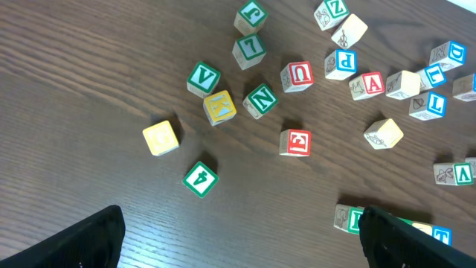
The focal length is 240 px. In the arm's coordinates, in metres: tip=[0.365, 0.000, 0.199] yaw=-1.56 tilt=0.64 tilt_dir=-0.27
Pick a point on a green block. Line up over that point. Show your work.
Green block: at (201, 179)
Going straight down, the gripper lands at: (205, 189)
Gap right in the picture ~ -0.006 m
Gap up in the picture ~ 0.010 m
Picture right, in the arm's axes = (cos(yaw), sin(yaw)) = (cos(-1.56), sin(-1.56)) = (0.011, -1.000)
Picture up, in the arm's axes = (-sin(yaw), cos(yaw)) = (1.000, 0.011)
Move = gap right * picture right + gap up * picture up = -0.006 * (0.011, -1.000) + 0.010 * (1.000, 0.011) = (0.010, 0.006) m
Target = tip + move = (0.365, 0.000) + (0.010, 0.006) = (0.375, 0.006) m
Distance to move = sqrt(0.010**2 + 0.006**2) = 0.012 m
Already lined up (within 0.02 m)? 0.012 < 0.02, so yes
